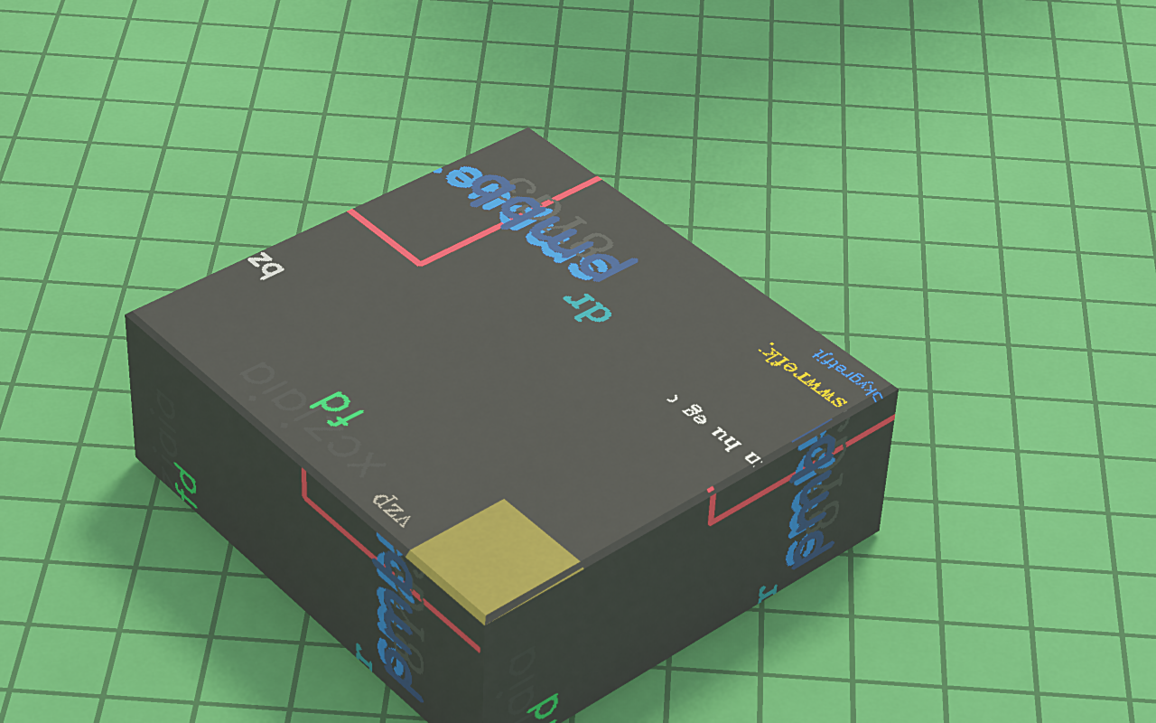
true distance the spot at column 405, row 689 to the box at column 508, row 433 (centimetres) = 3.9
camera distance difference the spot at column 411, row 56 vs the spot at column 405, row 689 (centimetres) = 12.9
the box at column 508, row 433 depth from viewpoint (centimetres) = 42.7
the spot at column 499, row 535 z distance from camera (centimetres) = 41.1
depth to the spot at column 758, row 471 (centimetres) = 42.5
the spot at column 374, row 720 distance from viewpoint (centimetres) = 42.4
